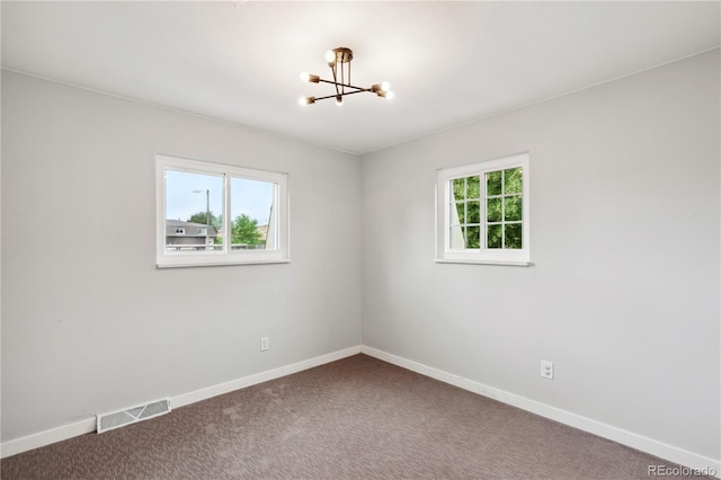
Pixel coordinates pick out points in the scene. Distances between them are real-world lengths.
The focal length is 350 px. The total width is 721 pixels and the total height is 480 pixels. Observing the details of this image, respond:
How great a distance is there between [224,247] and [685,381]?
350 cm

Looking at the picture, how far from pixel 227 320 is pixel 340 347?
1.43 meters

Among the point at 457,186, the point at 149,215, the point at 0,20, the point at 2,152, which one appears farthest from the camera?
the point at 457,186

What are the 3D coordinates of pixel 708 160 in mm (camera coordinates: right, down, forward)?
(2028, -463, 2039)

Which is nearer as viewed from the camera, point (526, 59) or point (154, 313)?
point (526, 59)

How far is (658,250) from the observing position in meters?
2.21

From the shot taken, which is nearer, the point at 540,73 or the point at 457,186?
the point at 540,73

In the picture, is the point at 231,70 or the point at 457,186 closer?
the point at 231,70

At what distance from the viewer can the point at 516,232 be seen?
117 inches

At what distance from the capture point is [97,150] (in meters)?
2.52

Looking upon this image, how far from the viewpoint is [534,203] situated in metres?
2.79

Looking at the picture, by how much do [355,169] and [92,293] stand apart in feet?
9.28

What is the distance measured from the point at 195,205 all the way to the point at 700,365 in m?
3.75

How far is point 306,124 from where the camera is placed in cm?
323

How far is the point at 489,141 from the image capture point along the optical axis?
304 centimetres

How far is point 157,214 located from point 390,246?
7.51 feet

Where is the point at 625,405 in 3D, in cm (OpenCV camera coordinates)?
(176, 110, 232)

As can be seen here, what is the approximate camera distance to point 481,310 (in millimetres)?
3104

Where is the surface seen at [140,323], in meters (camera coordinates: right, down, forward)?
(-1.69, 0.64, 2.69)

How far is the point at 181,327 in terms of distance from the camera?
9.50 ft

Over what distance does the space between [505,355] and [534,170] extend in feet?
5.05

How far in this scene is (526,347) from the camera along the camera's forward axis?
2.81 m

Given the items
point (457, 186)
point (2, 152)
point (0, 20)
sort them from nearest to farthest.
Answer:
point (0, 20), point (2, 152), point (457, 186)
